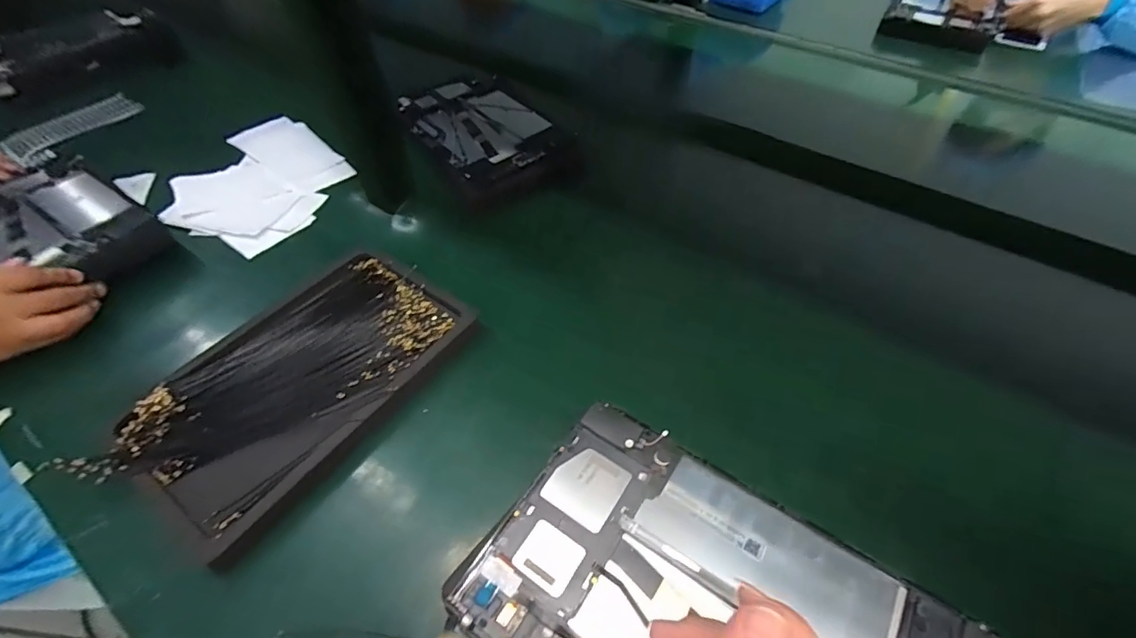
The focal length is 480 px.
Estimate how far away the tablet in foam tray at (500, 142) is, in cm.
61.1
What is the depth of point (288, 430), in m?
0.378
